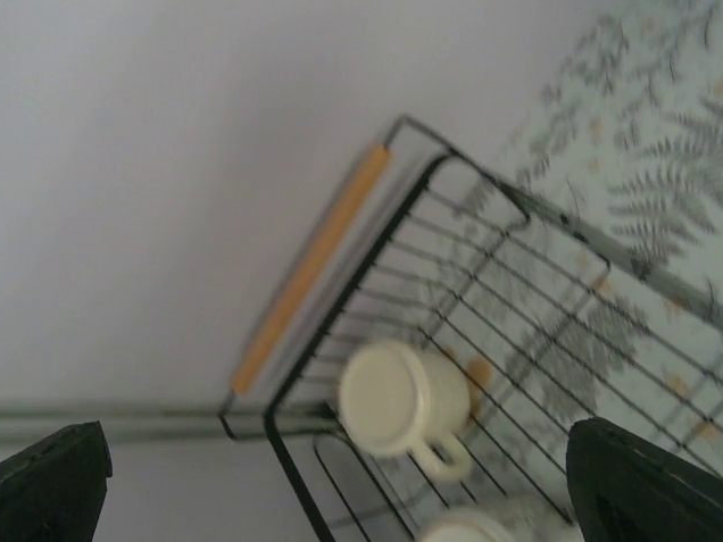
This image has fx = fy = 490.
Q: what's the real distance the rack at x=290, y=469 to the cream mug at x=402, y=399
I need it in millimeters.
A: 122 millimeters
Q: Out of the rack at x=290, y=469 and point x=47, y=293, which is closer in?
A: point x=47, y=293
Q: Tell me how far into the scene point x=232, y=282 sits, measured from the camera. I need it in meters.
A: 0.440 meters
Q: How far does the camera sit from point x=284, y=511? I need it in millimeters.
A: 496 millimeters
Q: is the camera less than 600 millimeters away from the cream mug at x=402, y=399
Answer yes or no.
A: yes
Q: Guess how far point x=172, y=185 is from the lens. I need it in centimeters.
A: 35.2 centimeters
